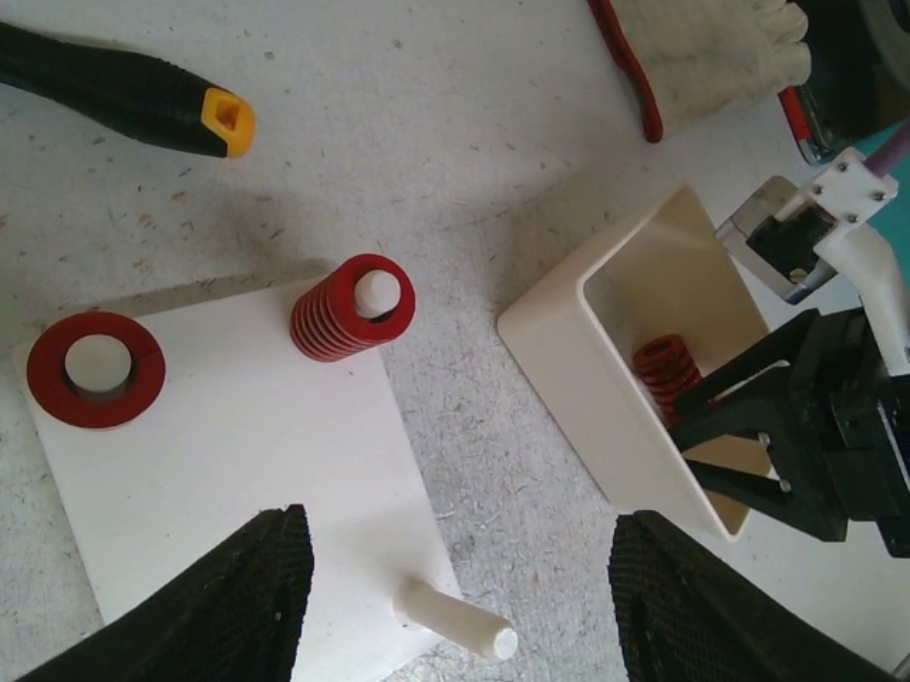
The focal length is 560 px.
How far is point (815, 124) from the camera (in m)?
0.51
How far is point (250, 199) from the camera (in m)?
0.23
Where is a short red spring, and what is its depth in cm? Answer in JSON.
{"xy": [664, 365], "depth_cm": 31.9}
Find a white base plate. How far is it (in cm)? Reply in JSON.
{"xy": [253, 426], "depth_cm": 20.4}
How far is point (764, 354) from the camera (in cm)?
25.2
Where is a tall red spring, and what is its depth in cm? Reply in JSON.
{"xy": [330, 330], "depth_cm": 18.8}
